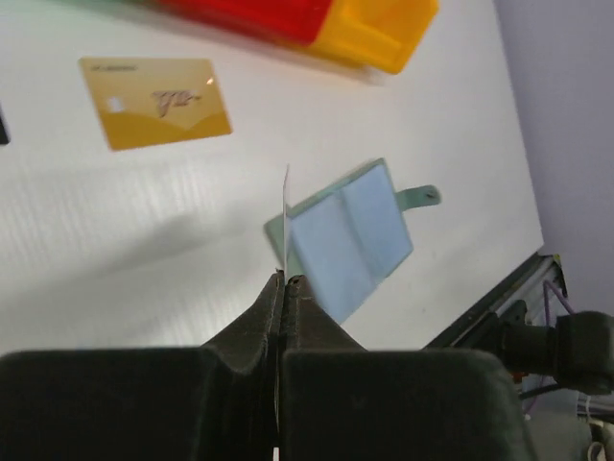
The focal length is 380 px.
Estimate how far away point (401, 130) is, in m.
0.42
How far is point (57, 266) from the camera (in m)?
0.19
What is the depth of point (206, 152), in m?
0.25
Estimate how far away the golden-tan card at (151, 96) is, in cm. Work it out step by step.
Real size ≈ 8.3 cm
Opposite edges: (95, 104), (218, 87)
Apparent size = √((218 - 95)² + (104 - 87)²) = 124 px
Depth = focal length × real size / apparent size = 380 × 8.3 / 124 = 25.4 cm
